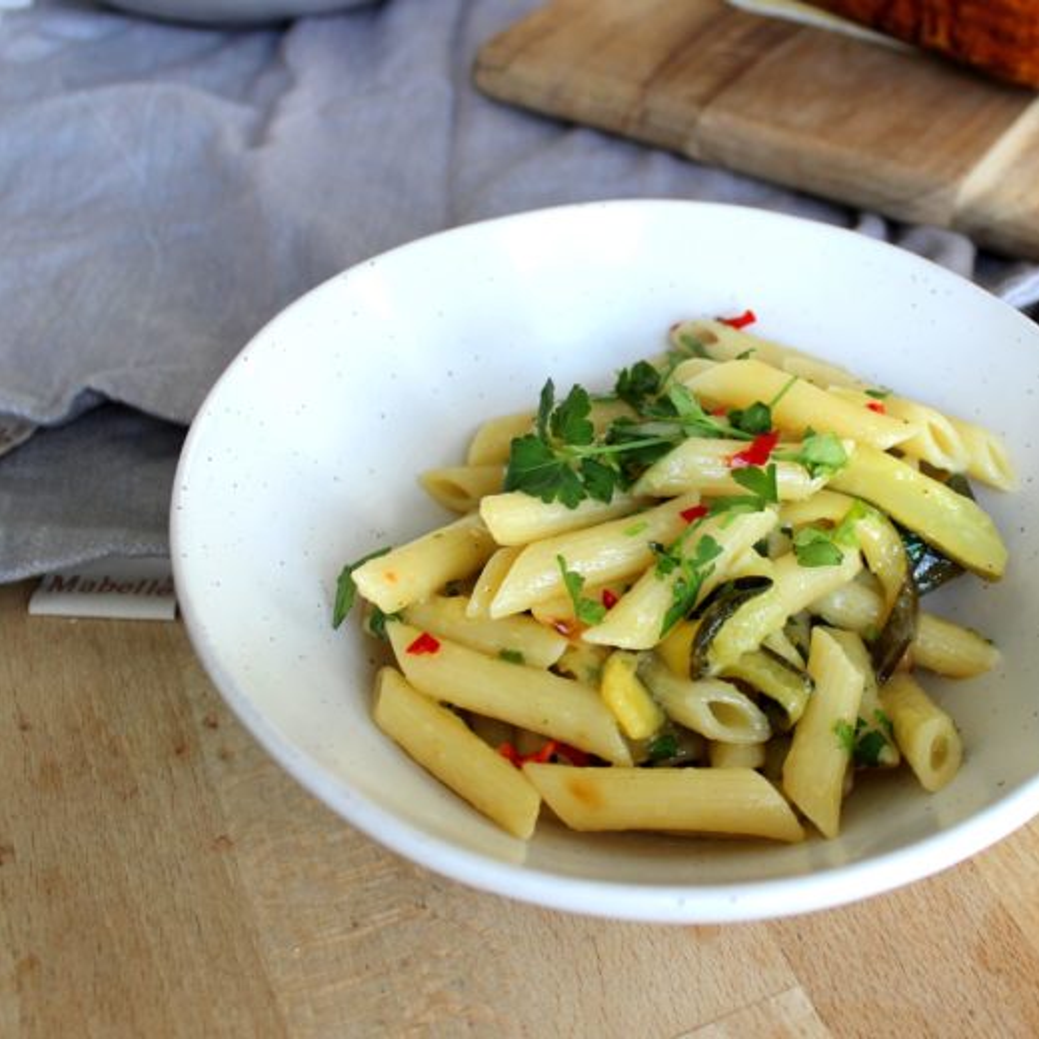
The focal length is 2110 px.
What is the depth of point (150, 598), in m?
0.491
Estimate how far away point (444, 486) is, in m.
0.483
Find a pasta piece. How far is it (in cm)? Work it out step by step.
Pixel: (666, 800)
Edge pixels: (526, 776), (796, 818)
Apparent span = √((796 − 526)² + (818 − 776)²) = 273 px
Actual span ≈ 5.3 cm
Depth = focal length × actual span / apparent span = 2110 × 5.3 / 273 = 41.0 cm
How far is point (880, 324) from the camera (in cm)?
51.2
